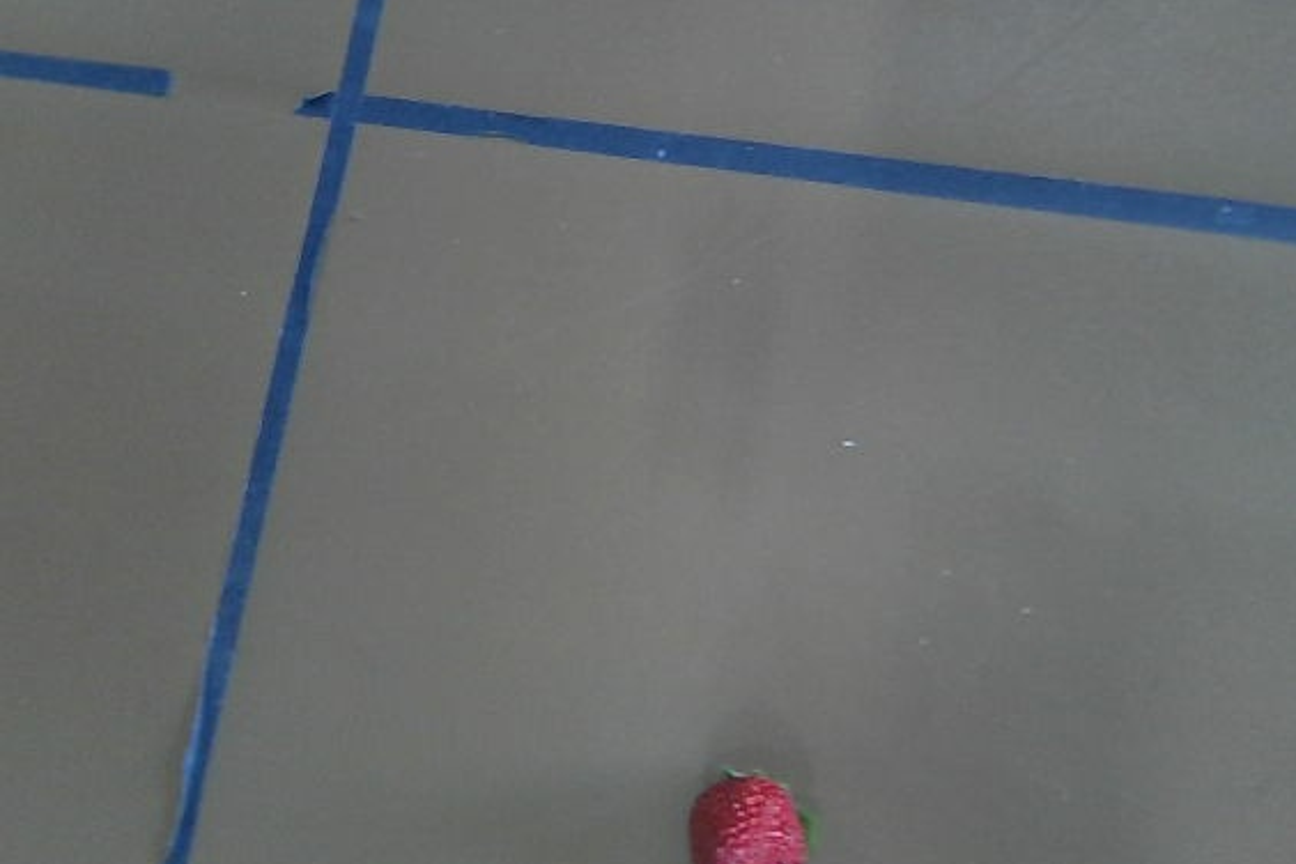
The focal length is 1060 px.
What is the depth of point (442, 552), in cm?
33.4
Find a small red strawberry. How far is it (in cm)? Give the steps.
Location: (747, 832)
Endpoints: (690, 836), (805, 836)
Size in the image = 805 - 690 = 115 px
Actual size ≈ 3.1 cm
Distance = focal length · actual size / size in the image = 1060 · 3.1 / 115 = 28.6 cm
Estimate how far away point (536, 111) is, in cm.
34.3
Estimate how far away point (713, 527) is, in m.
0.316
